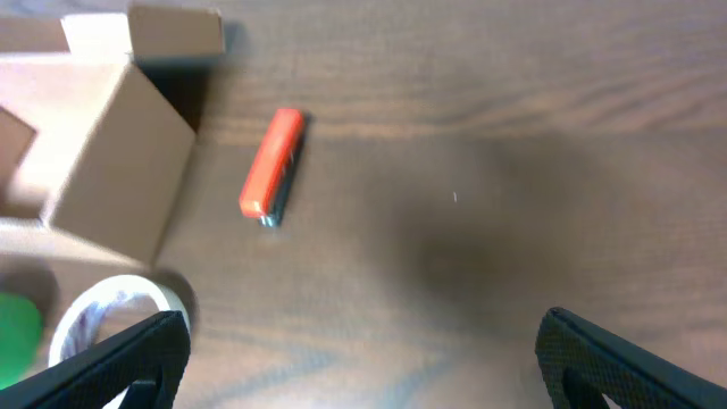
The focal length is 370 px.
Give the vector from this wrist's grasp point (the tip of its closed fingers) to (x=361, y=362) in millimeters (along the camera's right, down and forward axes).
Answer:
(1, 76, 161)

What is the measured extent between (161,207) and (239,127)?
10.1 centimetres

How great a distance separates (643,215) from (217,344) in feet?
1.09

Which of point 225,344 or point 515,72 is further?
point 515,72

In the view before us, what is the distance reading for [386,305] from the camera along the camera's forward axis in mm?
269

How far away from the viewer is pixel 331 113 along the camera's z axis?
1.144ft

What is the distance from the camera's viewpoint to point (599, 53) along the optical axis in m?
0.34

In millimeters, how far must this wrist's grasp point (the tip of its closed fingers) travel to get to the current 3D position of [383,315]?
179

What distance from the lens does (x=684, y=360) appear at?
9.12 inches

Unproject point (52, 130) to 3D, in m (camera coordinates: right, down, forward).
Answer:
(-0.304, -0.072, 0.361)

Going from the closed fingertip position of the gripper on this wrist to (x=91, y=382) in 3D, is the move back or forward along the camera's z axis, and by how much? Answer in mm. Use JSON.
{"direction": "back", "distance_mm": 29}

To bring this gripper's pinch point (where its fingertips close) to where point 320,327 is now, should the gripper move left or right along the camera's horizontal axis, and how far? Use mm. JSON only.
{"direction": "left", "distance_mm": 28}

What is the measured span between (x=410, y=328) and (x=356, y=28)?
0.31 m

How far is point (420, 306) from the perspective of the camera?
26.6 centimetres

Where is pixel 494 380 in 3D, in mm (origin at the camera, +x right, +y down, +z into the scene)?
(88, 116, 241)

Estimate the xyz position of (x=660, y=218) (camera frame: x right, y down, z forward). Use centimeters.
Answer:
(22.1, 1.2, 26.9)

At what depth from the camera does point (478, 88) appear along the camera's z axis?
0.34m

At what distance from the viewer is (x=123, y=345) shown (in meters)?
0.07

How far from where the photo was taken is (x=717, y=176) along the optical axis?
10.86 inches

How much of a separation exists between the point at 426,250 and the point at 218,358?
0.17m

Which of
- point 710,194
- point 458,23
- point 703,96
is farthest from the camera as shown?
point 458,23

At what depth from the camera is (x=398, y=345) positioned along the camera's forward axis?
257 mm

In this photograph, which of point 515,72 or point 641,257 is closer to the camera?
point 641,257

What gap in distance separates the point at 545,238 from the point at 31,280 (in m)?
0.43

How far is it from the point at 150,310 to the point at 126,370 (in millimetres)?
251

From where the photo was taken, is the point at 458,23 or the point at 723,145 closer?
the point at 723,145

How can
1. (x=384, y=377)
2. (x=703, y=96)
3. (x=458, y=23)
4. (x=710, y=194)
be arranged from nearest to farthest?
1. (x=384, y=377)
2. (x=710, y=194)
3. (x=703, y=96)
4. (x=458, y=23)
